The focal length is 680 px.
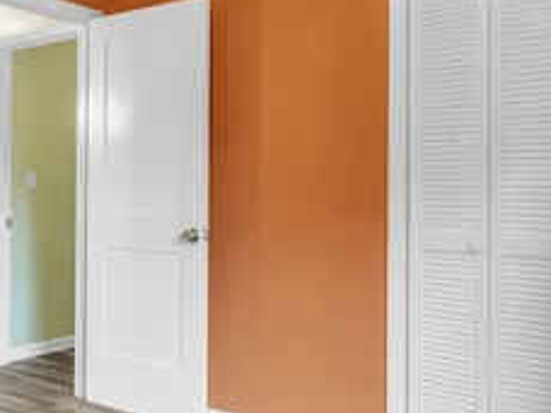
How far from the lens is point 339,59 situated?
9.89ft

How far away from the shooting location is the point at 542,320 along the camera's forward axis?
2.70m

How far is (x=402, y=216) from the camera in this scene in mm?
2887

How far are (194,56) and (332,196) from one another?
0.95m

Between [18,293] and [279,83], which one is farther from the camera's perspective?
[18,293]

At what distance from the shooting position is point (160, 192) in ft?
11.0

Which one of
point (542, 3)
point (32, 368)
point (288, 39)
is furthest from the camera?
point (32, 368)

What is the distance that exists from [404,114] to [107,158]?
1.56 metres

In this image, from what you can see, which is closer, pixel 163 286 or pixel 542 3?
pixel 542 3

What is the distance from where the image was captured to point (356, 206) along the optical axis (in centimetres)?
299

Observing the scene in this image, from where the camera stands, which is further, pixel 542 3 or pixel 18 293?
pixel 18 293

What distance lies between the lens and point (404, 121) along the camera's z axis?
9.40 feet

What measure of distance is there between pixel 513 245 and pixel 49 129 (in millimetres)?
3079

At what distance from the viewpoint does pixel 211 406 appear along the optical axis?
335 cm

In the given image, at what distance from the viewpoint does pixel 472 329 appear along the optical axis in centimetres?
281

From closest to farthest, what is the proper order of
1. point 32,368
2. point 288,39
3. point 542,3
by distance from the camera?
1. point 542,3
2. point 288,39
3. point 32,368

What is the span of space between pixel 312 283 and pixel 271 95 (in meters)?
0.88

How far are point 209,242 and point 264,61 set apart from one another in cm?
91

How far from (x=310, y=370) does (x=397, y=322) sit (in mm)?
471

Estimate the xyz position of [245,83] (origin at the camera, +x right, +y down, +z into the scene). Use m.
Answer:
(-0.16, -0.60, 3.26)

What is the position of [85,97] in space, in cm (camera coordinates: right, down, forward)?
(-105, -60, 359)

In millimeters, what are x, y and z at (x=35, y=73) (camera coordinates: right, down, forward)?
(-1642, -908, 4369)

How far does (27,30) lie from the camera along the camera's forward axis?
404 cm
